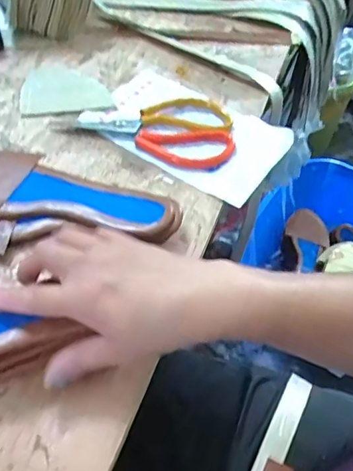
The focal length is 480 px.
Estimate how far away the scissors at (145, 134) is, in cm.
52.8
